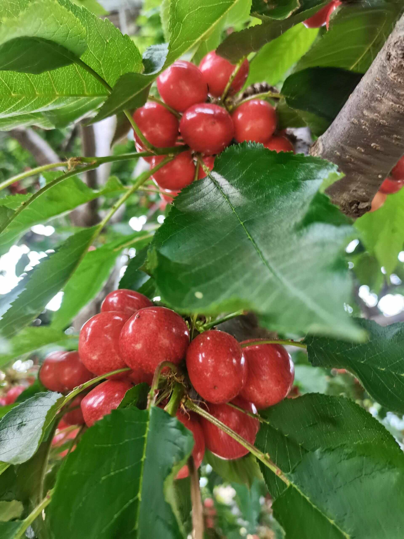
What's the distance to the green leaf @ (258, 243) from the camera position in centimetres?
12.5

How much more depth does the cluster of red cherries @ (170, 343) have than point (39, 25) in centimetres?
2.3

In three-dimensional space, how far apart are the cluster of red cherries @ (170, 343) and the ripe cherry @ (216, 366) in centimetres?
1.7

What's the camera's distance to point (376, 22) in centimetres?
19.9

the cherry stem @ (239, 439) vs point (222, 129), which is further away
point (222, 129)

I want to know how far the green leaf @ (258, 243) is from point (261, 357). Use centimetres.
6.8

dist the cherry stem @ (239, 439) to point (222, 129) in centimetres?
11.9

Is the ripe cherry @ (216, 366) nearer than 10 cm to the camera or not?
no

